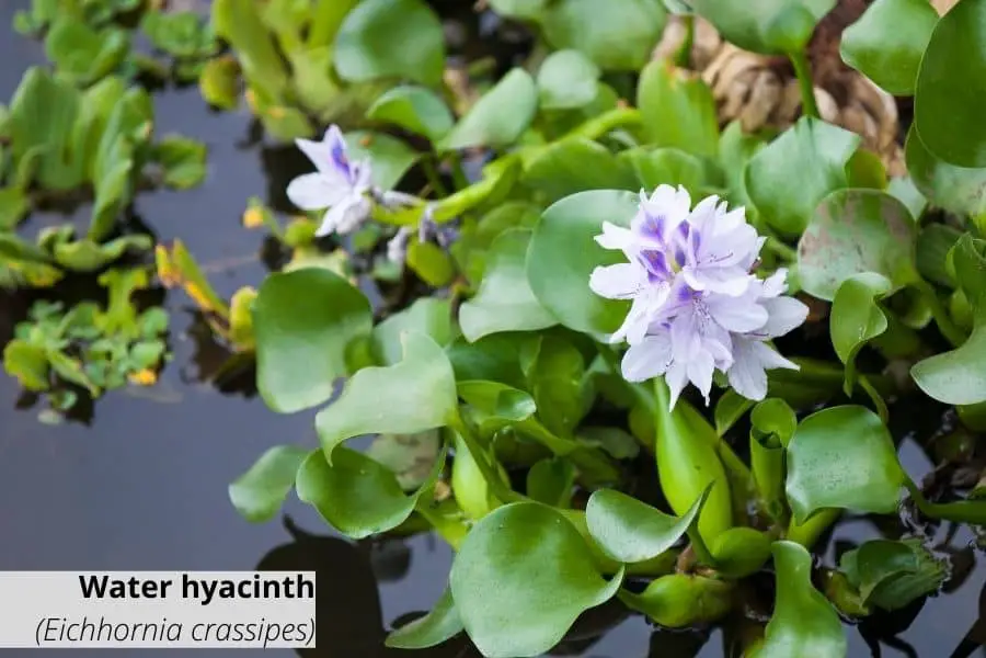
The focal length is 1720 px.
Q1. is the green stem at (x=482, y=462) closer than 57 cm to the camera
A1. No.

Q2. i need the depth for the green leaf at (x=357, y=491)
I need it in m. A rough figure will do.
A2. 0.85 m.

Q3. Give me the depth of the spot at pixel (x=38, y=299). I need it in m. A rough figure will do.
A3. 1.06 m.

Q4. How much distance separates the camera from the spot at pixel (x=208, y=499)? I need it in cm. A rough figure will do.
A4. 96 cm.

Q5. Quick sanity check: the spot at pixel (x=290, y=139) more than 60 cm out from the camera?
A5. Yes.

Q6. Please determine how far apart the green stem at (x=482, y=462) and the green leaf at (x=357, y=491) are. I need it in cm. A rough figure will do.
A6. 6 cm.

